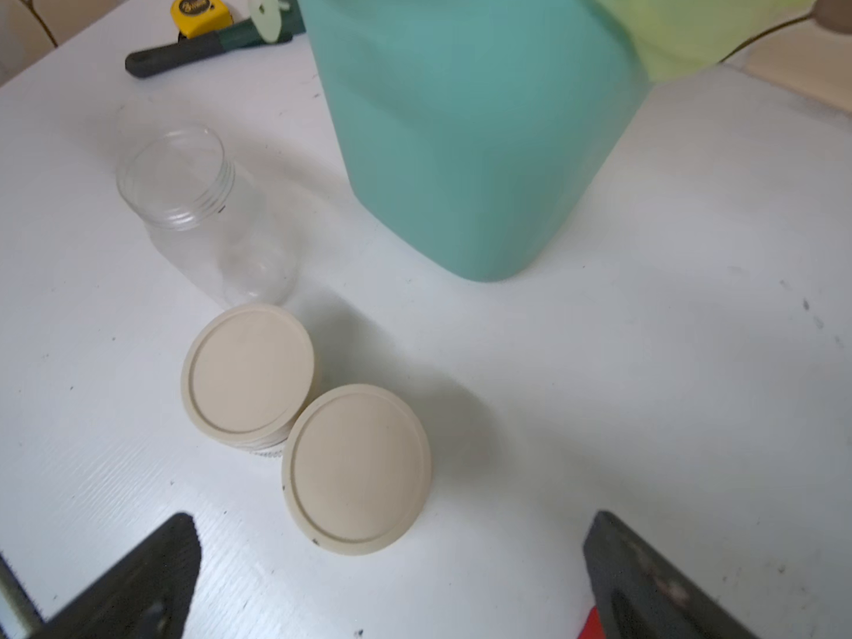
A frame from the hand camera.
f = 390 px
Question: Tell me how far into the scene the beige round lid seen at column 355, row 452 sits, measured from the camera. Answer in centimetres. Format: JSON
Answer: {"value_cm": 21.3}

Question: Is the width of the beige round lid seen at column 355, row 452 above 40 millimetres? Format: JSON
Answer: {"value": true}

